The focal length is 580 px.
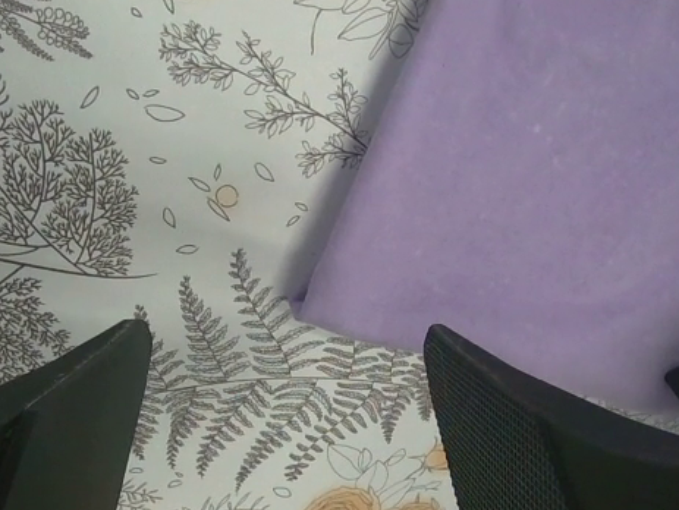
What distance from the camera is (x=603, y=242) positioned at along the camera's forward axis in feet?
0.816

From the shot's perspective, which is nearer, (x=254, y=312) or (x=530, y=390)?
(x=530, y=390)

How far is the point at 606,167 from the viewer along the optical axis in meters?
0.238

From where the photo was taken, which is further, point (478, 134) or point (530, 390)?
point (478, 134)

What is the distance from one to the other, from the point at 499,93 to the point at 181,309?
13.4 cm

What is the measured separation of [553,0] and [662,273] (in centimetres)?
13.1

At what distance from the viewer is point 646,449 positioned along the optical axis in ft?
0.238

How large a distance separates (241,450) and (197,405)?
29mm

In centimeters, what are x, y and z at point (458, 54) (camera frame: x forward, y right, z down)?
(19.6, 3.9, -6.6)

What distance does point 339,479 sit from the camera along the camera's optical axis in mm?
245

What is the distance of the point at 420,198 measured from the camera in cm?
21.0

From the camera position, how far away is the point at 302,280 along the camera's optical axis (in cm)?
20.4

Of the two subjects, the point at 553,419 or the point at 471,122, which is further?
the point at 471,122

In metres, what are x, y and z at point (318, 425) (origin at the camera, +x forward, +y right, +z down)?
(0.230, -0.008, 0.069)

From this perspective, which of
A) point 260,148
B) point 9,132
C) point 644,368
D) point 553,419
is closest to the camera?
point 553,419

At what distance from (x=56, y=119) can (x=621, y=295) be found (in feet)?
0.763

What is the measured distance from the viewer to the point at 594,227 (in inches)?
9.64

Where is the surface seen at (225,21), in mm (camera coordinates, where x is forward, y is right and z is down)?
(164, -33, -67)

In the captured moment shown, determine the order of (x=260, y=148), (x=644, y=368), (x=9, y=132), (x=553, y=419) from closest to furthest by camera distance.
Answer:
(x=553, y=419) → (x=9, y=132) → (x=260, y=148) → (x=644, y=368)

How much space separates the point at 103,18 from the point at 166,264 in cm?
7.4

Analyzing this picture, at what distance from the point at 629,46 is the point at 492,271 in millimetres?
96

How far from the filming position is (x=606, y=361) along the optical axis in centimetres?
26.6

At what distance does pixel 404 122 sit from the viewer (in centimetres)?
19.7
